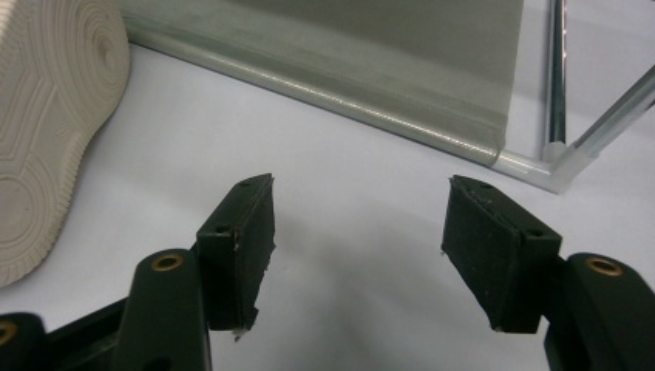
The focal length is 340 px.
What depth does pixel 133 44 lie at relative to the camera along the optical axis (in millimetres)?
209

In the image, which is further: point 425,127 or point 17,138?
point 425,127

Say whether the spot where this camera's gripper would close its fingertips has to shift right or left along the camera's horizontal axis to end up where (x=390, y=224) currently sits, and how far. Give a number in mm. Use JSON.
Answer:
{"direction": "right", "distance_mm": 19}

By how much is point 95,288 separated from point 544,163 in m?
0.202

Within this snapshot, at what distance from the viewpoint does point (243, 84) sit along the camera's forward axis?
195 millimetres

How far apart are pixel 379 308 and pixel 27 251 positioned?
0.127 meters

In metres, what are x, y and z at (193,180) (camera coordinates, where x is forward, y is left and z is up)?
(0.153, 0.061, 0.002)

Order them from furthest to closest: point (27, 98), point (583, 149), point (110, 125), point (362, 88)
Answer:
1. point (362, 88)
2. point (110, 125)
3. point (583, 149)
4. point (27, 98)

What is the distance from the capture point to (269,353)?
114mm

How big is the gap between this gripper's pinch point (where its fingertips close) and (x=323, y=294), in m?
0.039

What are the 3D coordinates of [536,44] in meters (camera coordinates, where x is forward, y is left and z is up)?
(0.245, -0.154, 0.104)

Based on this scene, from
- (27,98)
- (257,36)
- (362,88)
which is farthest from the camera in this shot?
(257,36)

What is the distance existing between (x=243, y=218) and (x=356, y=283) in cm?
7.2

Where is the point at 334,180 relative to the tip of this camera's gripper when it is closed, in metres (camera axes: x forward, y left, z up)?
(0.047, 0.005, 0.009)

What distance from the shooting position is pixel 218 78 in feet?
0.646

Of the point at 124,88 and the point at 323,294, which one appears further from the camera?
the point at 124,88

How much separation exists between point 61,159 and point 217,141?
0.207ft

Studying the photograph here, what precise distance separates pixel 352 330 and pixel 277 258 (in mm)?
39

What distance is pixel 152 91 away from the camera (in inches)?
7.29

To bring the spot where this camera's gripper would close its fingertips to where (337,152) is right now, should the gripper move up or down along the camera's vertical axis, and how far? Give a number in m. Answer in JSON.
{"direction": "up", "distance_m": 0.023}

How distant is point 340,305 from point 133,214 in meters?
0.094

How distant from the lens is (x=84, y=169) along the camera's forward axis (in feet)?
0.497

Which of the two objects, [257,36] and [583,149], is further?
[257,36]

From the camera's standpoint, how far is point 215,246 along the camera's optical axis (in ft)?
0.222

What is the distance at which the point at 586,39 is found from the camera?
25.5 cm

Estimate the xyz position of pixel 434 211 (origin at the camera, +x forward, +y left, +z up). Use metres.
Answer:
(0.153, -0.049, -0.012)

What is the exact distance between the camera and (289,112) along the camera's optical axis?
185mm
